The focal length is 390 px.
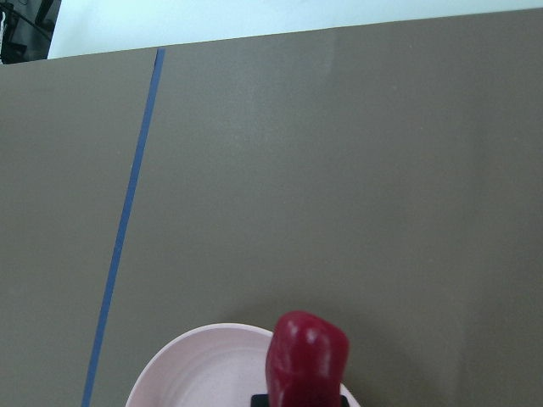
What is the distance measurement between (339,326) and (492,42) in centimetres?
19.0

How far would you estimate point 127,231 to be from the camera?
34.9 centimetres

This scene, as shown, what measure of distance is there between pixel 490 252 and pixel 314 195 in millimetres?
109

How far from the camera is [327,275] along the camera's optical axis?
0.253m

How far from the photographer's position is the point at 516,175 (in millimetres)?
210

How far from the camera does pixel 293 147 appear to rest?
0.917 feet

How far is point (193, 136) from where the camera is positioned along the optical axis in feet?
1.076

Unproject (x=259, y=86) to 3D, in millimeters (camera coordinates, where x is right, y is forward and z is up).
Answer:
(-9, 303, 91)

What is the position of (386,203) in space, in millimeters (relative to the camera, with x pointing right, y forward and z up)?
(71, 242, 1)

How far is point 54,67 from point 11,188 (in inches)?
5.87

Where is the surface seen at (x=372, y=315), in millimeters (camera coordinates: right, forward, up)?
(60, 235, -66)

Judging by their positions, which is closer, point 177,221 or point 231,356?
point 231,356

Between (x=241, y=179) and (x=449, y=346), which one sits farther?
(x=241, y=179)

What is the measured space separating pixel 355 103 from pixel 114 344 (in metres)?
0.277

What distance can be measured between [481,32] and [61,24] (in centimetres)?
62.1

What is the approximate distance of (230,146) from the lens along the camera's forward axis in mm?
308

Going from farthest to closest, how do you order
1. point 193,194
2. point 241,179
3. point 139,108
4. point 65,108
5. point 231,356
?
point 65,108
point 139,108
point 193,194
point 241,179
point 231,356

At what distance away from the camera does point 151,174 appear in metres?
0.346

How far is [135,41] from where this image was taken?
0.514m

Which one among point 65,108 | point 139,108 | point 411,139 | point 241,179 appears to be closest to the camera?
point 411,139

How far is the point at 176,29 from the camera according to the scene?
473 mm

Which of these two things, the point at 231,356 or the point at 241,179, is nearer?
the point at 231,356

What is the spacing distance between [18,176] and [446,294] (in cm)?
46.2
